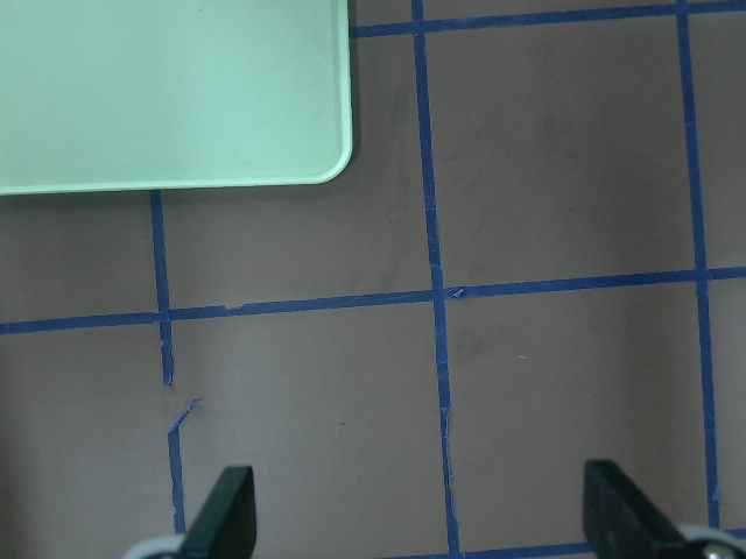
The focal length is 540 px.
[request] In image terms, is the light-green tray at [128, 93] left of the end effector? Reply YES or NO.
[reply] YES
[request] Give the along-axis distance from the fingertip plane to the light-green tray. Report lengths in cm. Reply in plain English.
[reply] Estimated 33.3 centimetres.
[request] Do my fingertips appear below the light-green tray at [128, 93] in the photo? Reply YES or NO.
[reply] YES.
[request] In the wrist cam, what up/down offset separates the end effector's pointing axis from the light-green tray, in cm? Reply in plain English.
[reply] 18.9 centimetres up relative to the gripper axis.
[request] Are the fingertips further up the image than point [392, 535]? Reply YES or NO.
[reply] YES.
